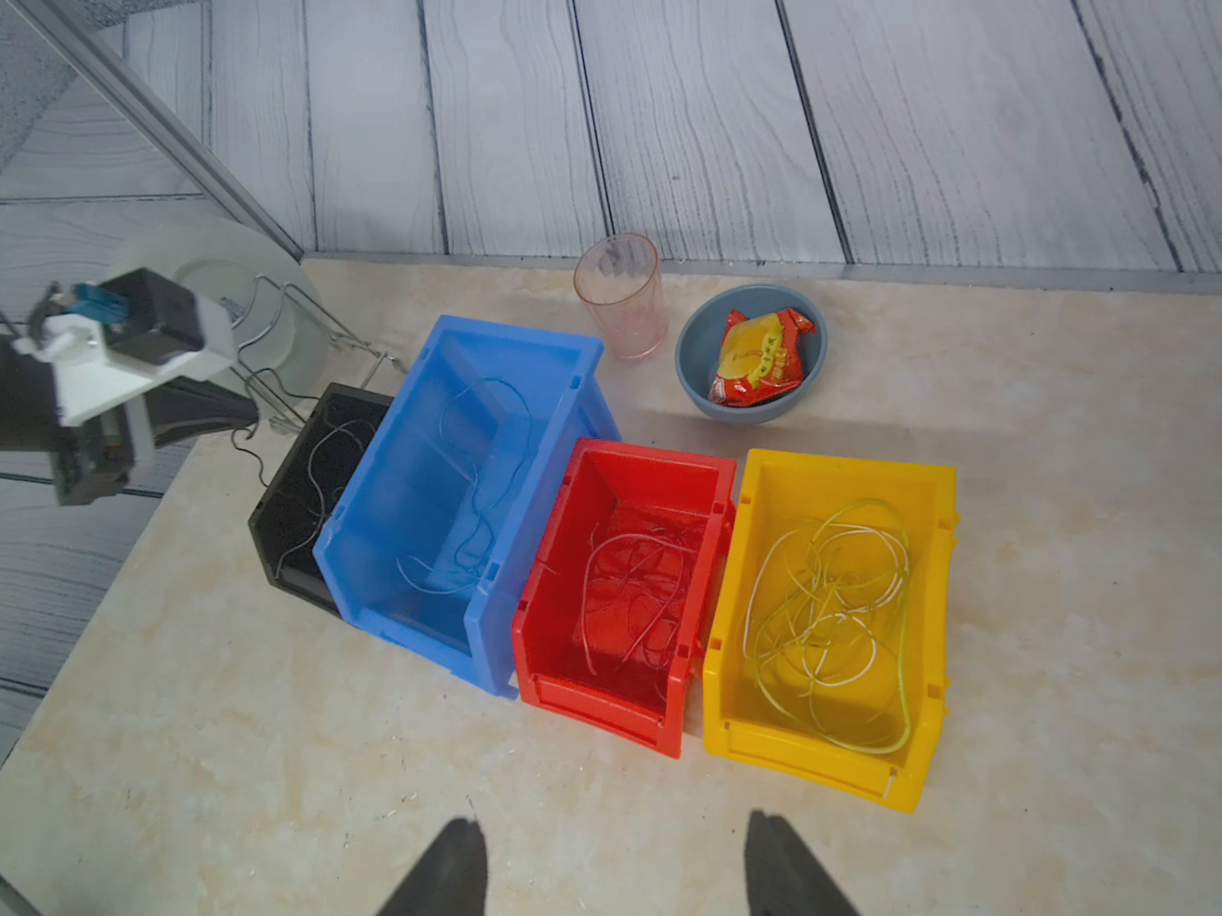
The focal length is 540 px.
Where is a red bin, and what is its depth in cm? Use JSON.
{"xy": [614, 615], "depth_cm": 42.0}
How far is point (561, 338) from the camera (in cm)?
39.4
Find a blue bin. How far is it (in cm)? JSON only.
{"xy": [430, 538], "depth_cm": 47.1}
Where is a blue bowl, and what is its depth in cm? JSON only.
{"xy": [760, 298], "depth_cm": 45.1}
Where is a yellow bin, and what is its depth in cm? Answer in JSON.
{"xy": [798, 491], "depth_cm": 36.2}
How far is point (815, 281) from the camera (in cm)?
48.3
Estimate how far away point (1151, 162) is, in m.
0.346
